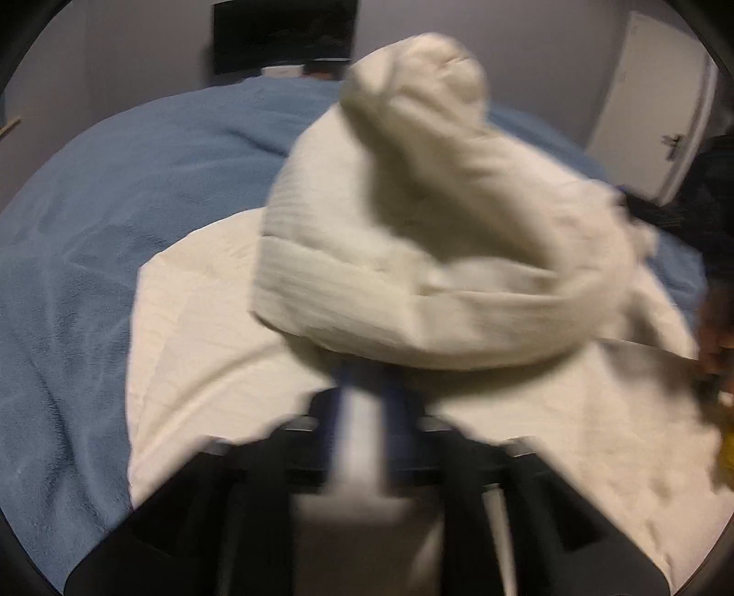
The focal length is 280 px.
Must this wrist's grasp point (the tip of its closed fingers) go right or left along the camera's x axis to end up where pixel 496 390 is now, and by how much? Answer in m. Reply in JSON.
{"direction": "right", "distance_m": 0.062}

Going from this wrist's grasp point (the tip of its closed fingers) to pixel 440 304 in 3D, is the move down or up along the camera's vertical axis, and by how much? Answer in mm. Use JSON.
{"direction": "up", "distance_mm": 34}

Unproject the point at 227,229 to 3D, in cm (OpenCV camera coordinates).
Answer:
(-10.1, -5.2, 18.0)

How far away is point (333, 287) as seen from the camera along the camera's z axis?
0.104 meters

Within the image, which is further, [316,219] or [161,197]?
[161,197]

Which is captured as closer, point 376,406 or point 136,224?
point 376,406

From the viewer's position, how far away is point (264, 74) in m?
0.897

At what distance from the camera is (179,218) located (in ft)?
0.655

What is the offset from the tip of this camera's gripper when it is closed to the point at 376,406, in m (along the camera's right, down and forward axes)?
(0.004, 0.006, -0.026)

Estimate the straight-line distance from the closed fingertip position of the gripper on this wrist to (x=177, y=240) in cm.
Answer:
18.1

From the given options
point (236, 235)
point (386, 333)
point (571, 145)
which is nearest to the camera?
point (386, 333)

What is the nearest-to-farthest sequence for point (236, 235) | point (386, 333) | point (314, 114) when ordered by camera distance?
point (386, 333)
point (236, 235)
point (314, 114)

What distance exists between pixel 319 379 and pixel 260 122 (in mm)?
403

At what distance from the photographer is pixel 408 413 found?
93 mm

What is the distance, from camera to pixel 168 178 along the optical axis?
236 mm

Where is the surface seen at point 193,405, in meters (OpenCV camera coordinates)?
(-0.077, 0.046, 0.101)

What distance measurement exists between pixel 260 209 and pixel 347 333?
149 millimetres

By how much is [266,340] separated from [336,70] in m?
1.524

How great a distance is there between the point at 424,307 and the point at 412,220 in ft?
0.143

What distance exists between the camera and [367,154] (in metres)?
0.119

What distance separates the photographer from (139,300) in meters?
0.133

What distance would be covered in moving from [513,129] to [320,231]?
66.2 cm

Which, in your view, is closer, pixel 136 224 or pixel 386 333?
pixel 386 333

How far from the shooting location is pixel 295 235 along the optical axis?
0.373 feet

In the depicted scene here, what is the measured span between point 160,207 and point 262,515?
275mm

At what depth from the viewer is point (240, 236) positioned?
17.8 centimetres

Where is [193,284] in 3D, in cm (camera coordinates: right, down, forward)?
(-10.7, -1.1, 15.0)
